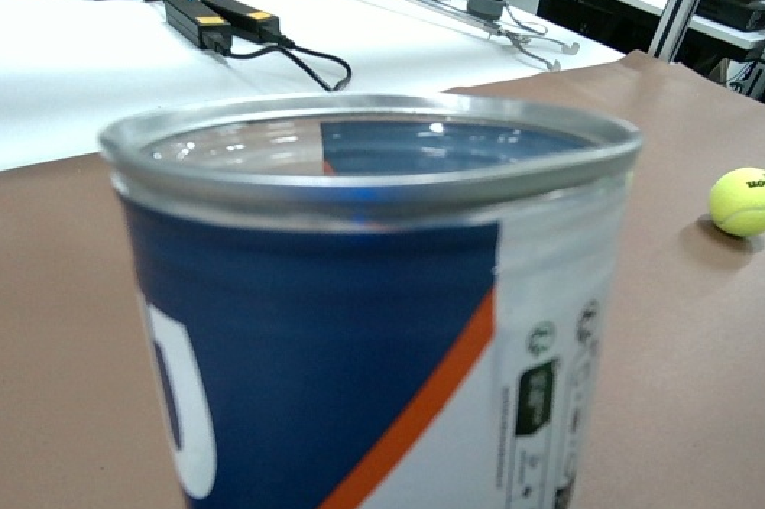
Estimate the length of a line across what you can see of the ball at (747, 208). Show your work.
Real span ~ 6.7 cm
Edges: (747, 168), (747, 236)
Span in the image = 236 - 168 = 68 px
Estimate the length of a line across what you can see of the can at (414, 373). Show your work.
Real span ~ 6.5 cm
Edges: (158, 373), (595, 373)
Span in the image = 595 - 158 = 437 px
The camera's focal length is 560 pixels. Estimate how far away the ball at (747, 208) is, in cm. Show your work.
Depth = focal length * real span / span in the image = 560 * 6.7 / 68 = 55.2 cm
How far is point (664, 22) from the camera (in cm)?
110.1
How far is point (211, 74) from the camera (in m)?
0.655
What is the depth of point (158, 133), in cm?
9.6
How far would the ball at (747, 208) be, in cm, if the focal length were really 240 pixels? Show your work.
Depth = focal length * real span / span in the image = 240 * 6.7 / 68 = 23.6 cm
